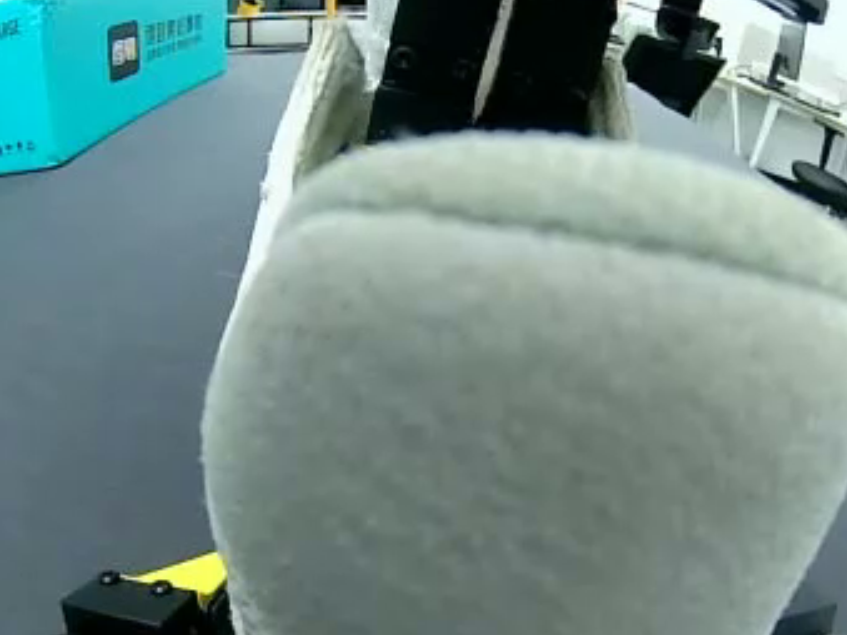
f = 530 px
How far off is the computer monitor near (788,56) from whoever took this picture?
2.265 m.
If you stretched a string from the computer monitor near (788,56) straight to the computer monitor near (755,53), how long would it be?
0.338 m.
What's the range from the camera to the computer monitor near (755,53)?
2.556 m.
